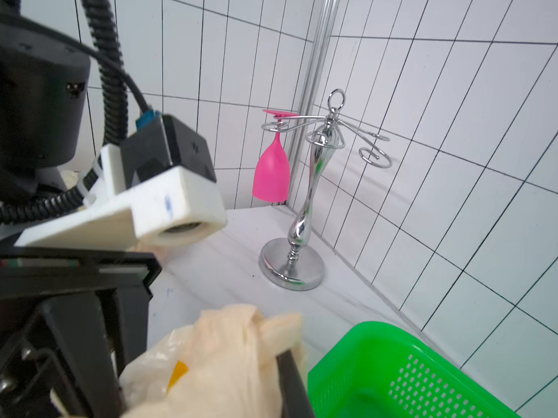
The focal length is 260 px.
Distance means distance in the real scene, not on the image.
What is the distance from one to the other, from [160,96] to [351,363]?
0.602 m

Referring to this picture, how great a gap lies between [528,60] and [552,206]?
194 mm

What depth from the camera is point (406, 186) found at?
53.4cm

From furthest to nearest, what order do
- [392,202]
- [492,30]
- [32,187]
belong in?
[392,202] → [492,30] → [32,187]

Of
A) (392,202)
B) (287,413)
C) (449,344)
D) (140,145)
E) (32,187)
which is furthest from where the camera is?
(392,202)

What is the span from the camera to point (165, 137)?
3.85 inches

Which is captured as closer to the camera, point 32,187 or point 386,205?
point 32,187

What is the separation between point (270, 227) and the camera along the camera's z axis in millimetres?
720

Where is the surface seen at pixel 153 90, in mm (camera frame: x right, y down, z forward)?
(-277, -241, 549)

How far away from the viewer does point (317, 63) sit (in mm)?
699

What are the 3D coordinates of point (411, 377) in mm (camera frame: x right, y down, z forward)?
(174, 209, 343)

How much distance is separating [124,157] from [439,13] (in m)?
0.588

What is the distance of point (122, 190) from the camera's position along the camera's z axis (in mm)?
101

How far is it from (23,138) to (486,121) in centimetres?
55.8

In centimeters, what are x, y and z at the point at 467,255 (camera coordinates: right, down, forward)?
(31.8, 7.5, 44.9)

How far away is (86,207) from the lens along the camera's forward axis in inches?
4.25

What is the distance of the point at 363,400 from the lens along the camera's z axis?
1.197 ft

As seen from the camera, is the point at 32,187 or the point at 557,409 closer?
the point at 32,187

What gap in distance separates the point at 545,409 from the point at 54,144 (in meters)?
0.626

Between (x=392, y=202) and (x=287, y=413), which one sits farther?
(x=392, y=202)

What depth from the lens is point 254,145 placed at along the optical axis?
0.736 m

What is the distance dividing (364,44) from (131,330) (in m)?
0.684

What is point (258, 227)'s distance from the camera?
703 mm
